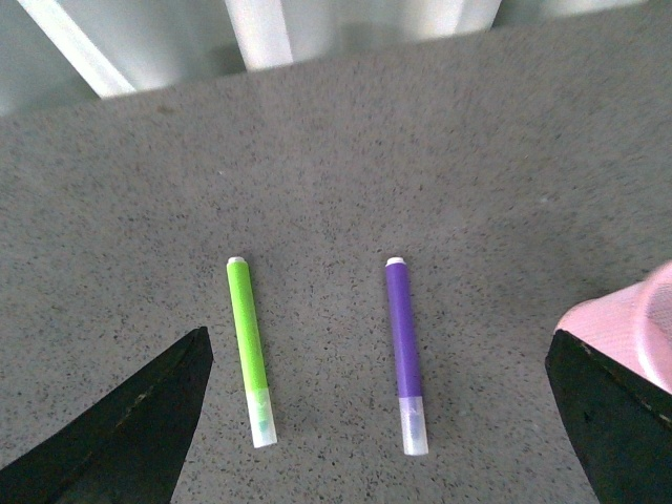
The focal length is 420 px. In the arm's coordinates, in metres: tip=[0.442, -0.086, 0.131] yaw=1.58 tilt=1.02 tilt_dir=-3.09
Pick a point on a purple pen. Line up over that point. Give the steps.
Purple pen: at (414, 431)
Spot straight below the gripper: (364, 434)
Gap right in the image ≈ 0.033 m
Gap up in the image ≈ 0.002 m
Image right, in the arm's axes = (cos(yaw), sin(yaw)) = (cos(1.58), sin(1.58)) = (-0.009, 1.000)
Image up, in the arm's axes = (-sin(yaw), cos(yaw)) = (-1.000, -0.009)
Move = gap right * image right + gap up * image up = 0.033 * (-0.009, 1.000) + 0.002 * (-1.000, -0.009) = (-0.002, 0.033) m
New position = tip + move = (0.442, -0.086) + (-0.002, 0.033) = (0.440, -0.053) m
Length of the move = sqrt((-0.002)^2 + 0.033^2) = 0.033 m
Lined up to begin with (within 0.02 m)? 0.033 >= 0.02, so no
